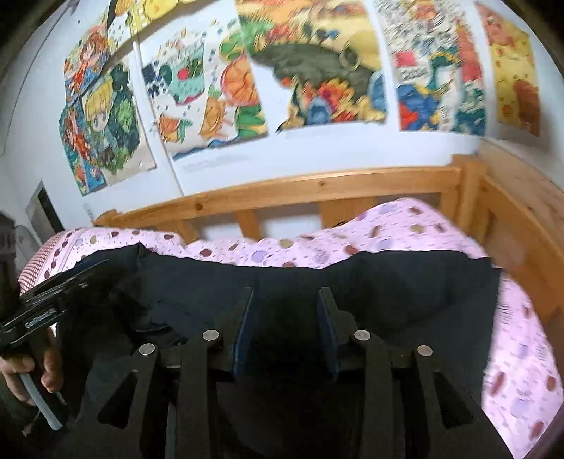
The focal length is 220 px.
Input: Tell me how far into the scene the surface at x=356, y=78 sits, measured from the camera. Report lengths in mm.
Output: 318 millimeters
Input: Tell me how far into the scene the surface at x=319, y=111 sits, measured from the camera. Report lengths in mm.
Output: 375 millimeters
Input: Tell me how far into the scene the surface at x=336, y=347 sits, measured from the camera. Report lengths in mm.
Output: 71 millimeters
